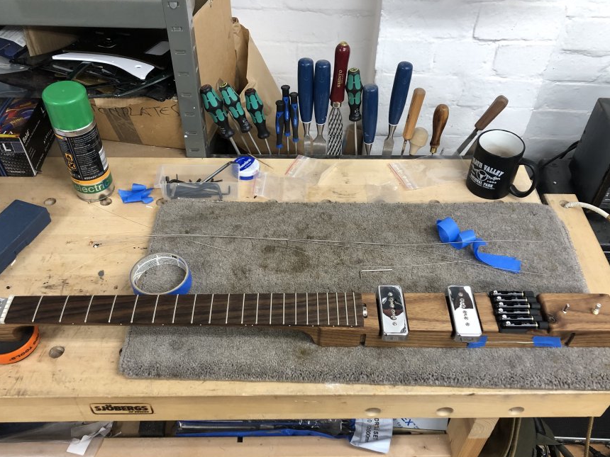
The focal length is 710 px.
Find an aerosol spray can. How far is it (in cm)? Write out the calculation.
Position in the image: (78, 139)
Endpoints: (59, 81), (99, 200)
Size in the image = sqrt((99 - 59)^2 + (200 - 81)^2) = 126 px
True size ≈ 17.3 cm
Distance from the camera = focal length * true size / size in the image = 710 * 17.3 / 126 = 97.5 cm
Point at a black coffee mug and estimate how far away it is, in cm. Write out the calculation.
Position in the image: (498, 165)
Endpoints: (489, 198), (506, 130)
Size in the image = sqrt((506 - 489)^2 + (198 - 130)^2) = 70 px
True size ≈ 10.5 cm
Distance from the camera = focal length * true size / size in the image = 710 * 10.5 / 70 = 106.5 cm
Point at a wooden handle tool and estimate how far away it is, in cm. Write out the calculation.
Position in the image: (412, 117)
Endpoints: (401, 156), (420, 88)
Size in the image = sqrt((420 - 401)^2 + (156 - 88)^2) = 71 px
True size ≈ 11.3 cm
Distance from the camera = focal length * true size / size in the image = 710 * 11.3 / 71 = 113.0 cm
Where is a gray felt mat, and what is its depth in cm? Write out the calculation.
Position in the image: (342, 275)
Endpoints: (144, 283), (584, 290)
Size in the image = sqrt((584 - 144)^2 + (290 - 283)^2) = 440 px
True size ≈ 59.3 cm
Distance from the camera = focal length * true size / size in the image = 710 * 59.3 / 440 = 95.7 cm
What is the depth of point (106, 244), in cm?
99.3
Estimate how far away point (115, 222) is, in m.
1.025
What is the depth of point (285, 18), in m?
1.346
